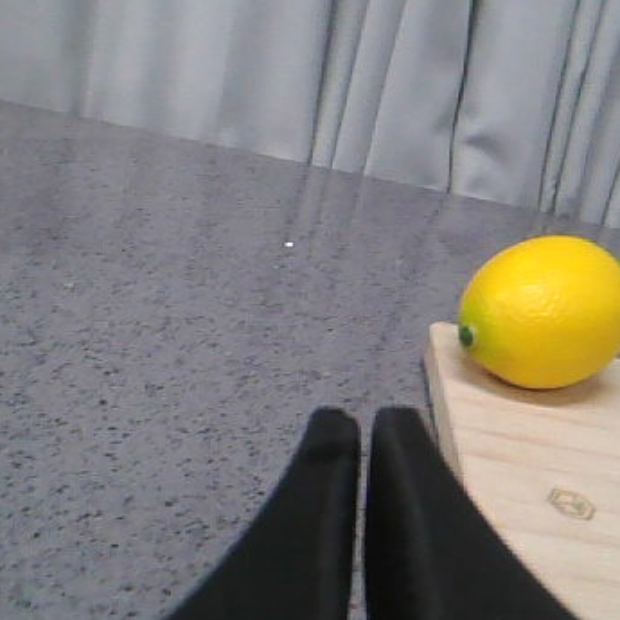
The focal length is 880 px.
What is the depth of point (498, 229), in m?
0.695
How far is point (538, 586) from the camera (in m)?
0.076
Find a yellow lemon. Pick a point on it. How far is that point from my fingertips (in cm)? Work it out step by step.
Where the fingertips would meet: at (364, 470), depth ≈ 11.6 cm
Yellow lemon: at (549, 310), depth ≈ 37.1 cm
Forward = object depth - fingertip depth = 37.1 - 11.6 = 25.5 cm
Right of the fingertips ≈ 7.6 cm
Down from the fingertips ≈ 0.5 cm
Straight-line distance = sqrt(forward^2 + right^2 + down^2) = sqrt(25.5^2 + 7.6^2 + 0.5^2) = 26.6 cm
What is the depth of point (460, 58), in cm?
74.2
